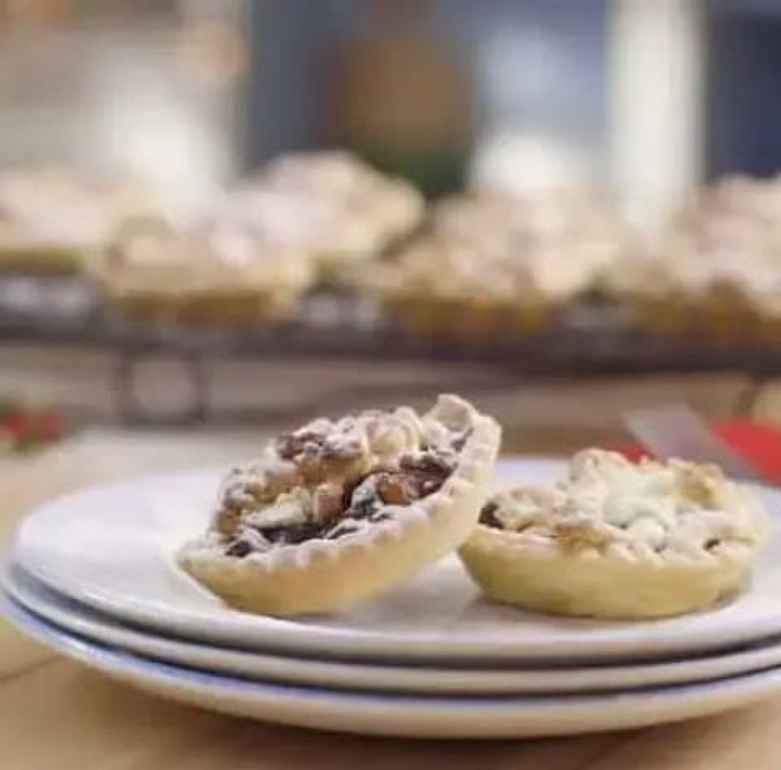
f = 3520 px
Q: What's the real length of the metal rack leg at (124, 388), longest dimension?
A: 27 mm.
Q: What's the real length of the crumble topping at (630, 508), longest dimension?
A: 63 mm.
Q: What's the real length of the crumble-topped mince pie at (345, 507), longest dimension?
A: 75 mm.
